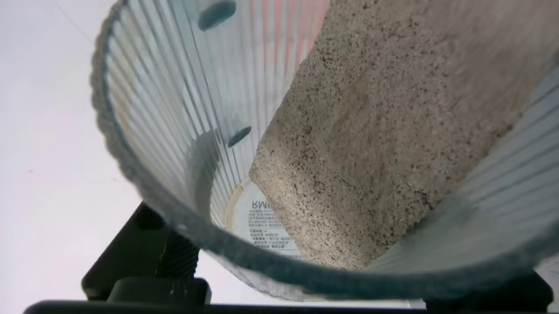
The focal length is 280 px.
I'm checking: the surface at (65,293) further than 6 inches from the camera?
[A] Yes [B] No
A
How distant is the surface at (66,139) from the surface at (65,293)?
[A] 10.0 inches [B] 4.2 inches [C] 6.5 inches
C
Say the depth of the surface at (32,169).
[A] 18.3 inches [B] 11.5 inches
B
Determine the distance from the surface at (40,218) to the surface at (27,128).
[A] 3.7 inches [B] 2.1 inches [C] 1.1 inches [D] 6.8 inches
A
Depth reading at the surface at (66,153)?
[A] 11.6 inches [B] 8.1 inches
A
